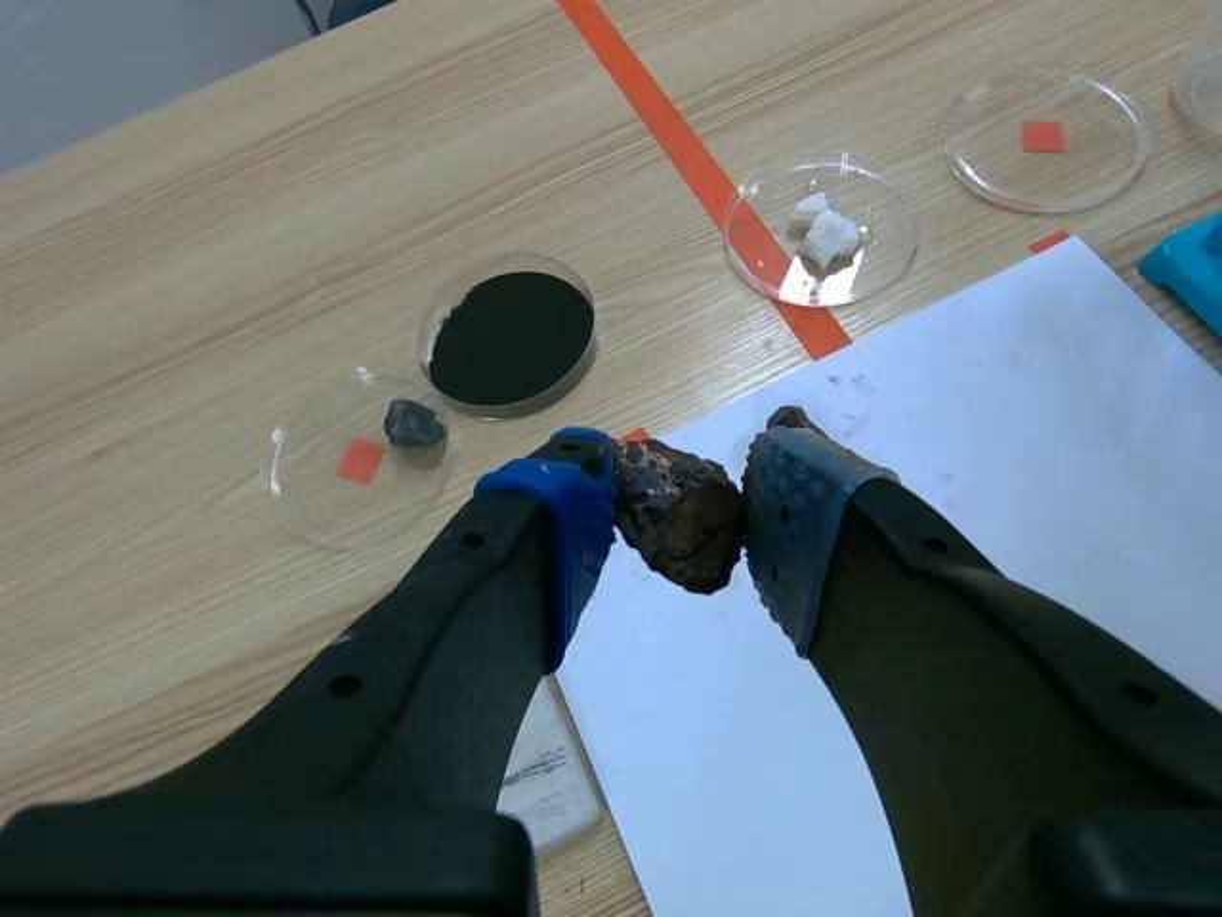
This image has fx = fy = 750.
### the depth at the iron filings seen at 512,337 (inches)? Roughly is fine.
~15 inches

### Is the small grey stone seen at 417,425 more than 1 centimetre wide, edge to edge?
yes

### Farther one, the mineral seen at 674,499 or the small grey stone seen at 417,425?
the small grey stone

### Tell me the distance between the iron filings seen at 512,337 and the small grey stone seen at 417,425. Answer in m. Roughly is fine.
~0.07 metres

